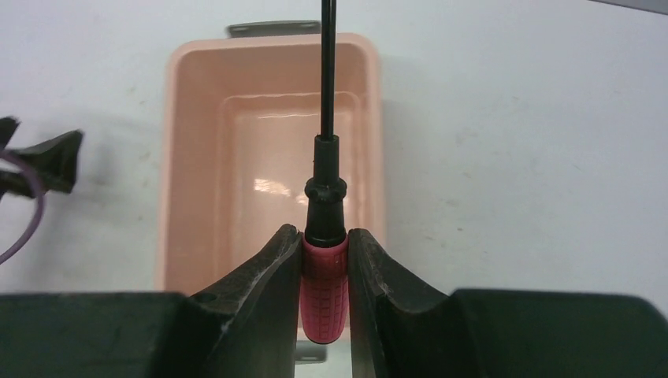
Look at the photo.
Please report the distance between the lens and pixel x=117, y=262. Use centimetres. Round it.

46

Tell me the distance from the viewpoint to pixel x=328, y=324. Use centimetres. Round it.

14

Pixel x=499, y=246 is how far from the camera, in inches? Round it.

17

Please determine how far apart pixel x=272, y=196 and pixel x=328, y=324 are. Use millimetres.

328

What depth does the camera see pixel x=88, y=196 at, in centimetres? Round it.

48

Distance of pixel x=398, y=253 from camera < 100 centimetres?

Yep.

